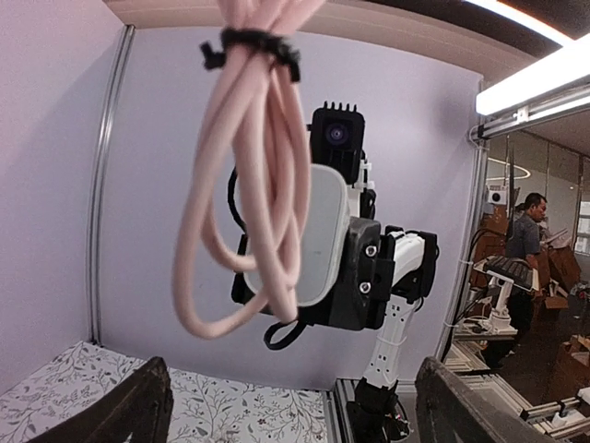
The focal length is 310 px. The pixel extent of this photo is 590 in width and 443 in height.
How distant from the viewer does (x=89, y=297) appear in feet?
2.535

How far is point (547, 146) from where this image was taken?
3.430 metres

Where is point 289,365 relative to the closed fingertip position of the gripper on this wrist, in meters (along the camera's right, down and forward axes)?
(-0.007, 0.359, 0.712)

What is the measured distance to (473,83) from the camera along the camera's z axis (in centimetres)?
73.9

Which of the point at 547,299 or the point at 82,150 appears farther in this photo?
the point at 547,299

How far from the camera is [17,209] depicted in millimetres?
482

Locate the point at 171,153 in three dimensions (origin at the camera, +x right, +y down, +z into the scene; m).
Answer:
(-0.313, -0.164, 0.767)

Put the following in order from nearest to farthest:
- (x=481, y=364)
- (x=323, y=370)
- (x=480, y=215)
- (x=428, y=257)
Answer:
1. (x=428, y=257)
2. (x=480, y=215)
3. (x=323, y=370)
4. (x=481, y=364)

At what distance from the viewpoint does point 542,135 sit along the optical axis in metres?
3.442

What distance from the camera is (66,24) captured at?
492 mm

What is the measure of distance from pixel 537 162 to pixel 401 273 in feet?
14.848

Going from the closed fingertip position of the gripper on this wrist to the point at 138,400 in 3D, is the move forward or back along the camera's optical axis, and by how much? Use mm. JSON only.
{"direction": "back", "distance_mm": 23}

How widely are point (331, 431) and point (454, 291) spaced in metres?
0.491

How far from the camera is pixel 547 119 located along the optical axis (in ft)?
1.446

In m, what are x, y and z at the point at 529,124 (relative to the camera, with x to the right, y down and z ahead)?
(0.485, -0.189, 0.497)

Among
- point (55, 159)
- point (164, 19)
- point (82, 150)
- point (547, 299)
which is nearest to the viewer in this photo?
point (55, 159)

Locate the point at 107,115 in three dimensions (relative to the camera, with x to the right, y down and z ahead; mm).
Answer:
(-517, -282, 745)

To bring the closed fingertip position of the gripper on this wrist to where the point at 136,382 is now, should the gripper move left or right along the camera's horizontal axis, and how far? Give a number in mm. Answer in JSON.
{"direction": "left", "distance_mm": 44}

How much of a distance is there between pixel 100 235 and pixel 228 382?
1.763ft

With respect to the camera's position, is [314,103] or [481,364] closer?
[314,103]

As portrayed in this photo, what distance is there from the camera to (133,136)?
0.766 m

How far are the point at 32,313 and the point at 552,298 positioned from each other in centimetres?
491.3

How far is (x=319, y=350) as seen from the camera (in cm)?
80.1

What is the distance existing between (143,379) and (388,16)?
118.0cm

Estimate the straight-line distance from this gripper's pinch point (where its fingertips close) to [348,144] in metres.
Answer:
0.156

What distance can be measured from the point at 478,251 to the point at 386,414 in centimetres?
49.7

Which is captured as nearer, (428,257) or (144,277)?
(428,257)
